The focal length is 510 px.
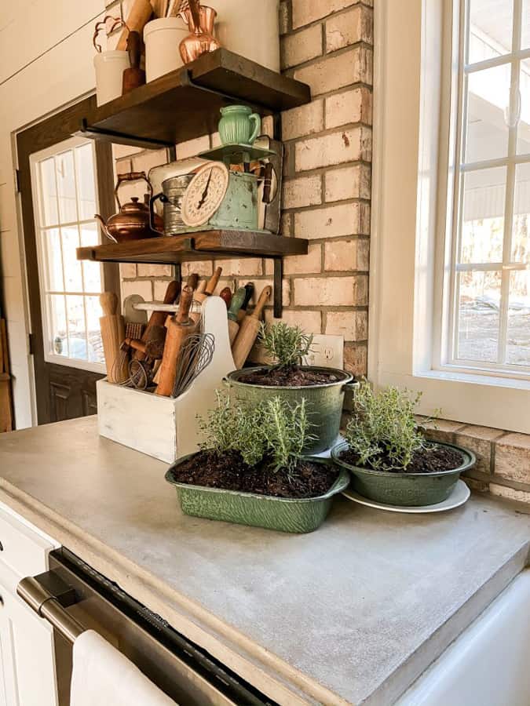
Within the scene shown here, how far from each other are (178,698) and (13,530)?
0.58 m

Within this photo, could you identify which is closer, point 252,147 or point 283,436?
point 283,436

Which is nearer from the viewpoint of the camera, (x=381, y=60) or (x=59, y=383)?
(x=381, y=60)

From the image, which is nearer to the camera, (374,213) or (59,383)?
(374,213)

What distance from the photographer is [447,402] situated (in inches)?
44.0

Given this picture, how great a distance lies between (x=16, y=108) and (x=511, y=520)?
3.02 meters

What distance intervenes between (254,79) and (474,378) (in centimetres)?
81

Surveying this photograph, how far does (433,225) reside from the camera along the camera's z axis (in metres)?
1.16

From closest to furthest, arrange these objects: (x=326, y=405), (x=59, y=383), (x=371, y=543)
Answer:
(x=371, y=543) < (x=326, y=405) < (x=59, y=383)

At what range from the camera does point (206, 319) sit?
3.94ft

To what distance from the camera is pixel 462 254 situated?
45.4 inches

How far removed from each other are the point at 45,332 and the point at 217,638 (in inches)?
101

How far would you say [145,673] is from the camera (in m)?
0.72

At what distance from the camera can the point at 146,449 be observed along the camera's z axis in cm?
122

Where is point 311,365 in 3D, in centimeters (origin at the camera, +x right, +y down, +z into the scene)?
(11, 3, 124)

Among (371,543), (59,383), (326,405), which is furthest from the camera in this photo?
(59,383)

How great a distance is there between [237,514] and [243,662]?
29 centimetres

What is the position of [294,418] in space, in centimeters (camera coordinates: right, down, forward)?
(5, 12, 90)

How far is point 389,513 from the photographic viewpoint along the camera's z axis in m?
0.91

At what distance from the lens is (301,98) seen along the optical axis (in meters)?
1.22

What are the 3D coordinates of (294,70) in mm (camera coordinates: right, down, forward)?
(75, -708, 1275)

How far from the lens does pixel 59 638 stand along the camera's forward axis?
35.5 inches

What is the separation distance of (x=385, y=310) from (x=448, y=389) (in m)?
0.23
